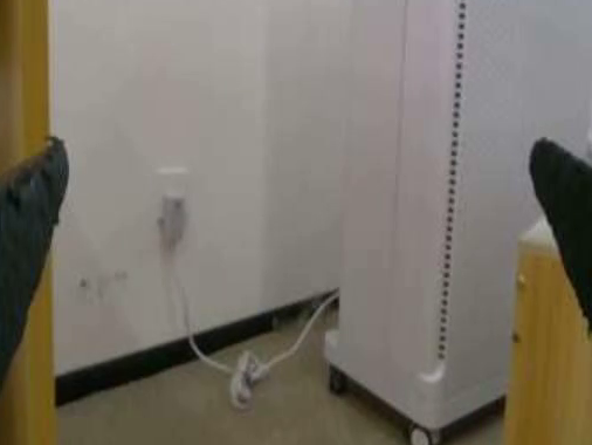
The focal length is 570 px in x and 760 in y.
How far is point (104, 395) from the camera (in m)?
1.34
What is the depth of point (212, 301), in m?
1.55
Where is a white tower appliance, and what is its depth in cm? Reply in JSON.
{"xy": [466, 82], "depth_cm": 108.4}
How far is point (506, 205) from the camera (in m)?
1.21
